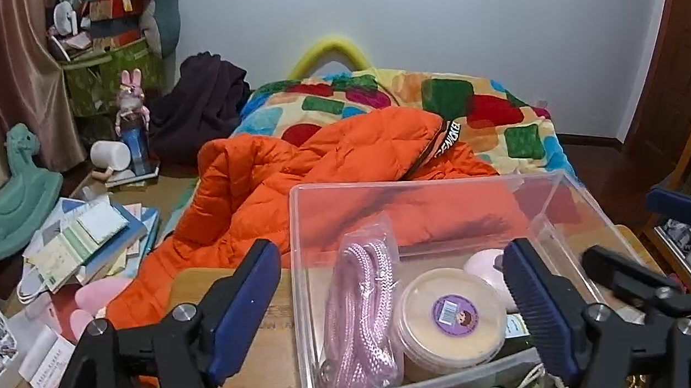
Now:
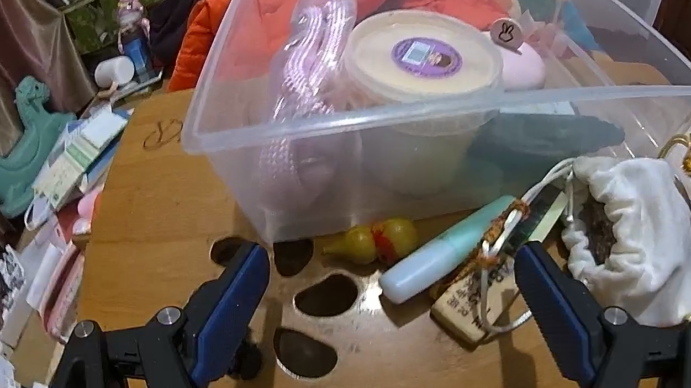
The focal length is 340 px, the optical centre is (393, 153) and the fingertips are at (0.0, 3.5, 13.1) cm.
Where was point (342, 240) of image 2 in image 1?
out of view
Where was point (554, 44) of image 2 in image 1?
[540, 233]
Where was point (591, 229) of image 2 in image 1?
out of view
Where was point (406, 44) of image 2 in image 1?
[440, 304]
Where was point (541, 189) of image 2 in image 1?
out of view
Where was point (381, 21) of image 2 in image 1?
[421, 283]
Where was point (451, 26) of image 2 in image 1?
[469, 278]
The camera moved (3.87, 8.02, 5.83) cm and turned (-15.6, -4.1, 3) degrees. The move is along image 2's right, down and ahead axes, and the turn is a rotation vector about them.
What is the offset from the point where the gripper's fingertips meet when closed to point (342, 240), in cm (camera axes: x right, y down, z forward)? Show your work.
In image 1: out of view, so can't triangulate
Depth by eye ≈ 13.9 cm
Right of the camera = (x - centre x) * depth / focal length = (342 - 393) * 13.9 / 340 = -2.1 cm
Down from the camera = (y - centre y) * depth / focal length = (240 - 153) * 13.9 / 340 = 3.6 cm
Offset = (right, down, depth) - fingertips = (-2.1, 3.6, 13.9) - (0.0, 3.5, 13.1) = (-2.1, 0.1, 0.8) cm
Between the fingers? maybe
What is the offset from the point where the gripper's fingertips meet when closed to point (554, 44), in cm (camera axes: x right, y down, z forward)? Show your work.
In image 1: (540, 233)
Lens distortion: too large to triangulate
Depth by eye ≈ 26.3 cm
Right of the camera ≈ 14.1 cm
Down from the camera ≈ -9.6 cm
Offset = (right, down, depth) - fingertips = (14.1, -9.6, 26.3) - (0.0, 3.5, 13.1) = (14.1, -13.1, 13.2) cm
Between the fingers? no
